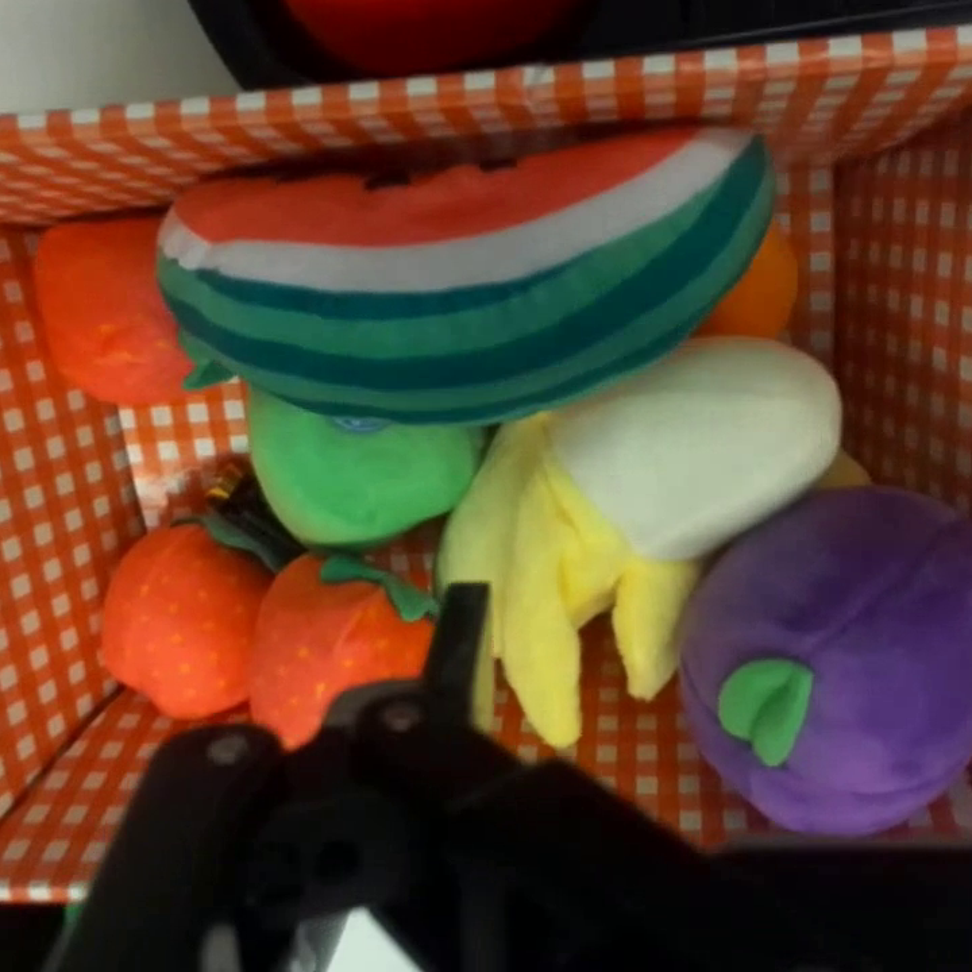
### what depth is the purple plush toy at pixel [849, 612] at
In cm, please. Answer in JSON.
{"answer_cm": 19}

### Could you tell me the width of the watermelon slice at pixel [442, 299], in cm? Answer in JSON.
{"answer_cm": 5}

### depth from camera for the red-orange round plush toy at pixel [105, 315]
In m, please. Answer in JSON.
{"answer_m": 0.24}

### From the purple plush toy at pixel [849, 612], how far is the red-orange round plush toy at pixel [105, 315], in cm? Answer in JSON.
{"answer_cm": 19}

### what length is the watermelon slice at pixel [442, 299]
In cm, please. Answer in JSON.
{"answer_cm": 12}

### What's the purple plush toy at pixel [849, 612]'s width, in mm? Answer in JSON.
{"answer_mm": 63}

